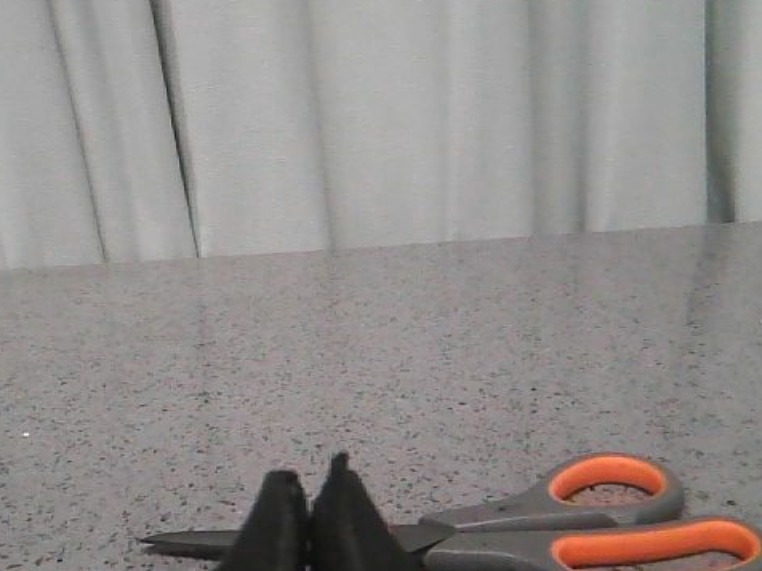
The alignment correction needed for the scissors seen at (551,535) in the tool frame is 7.9 cm right and 8.7 cm down.
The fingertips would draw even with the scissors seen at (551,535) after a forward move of 11.4 cm.
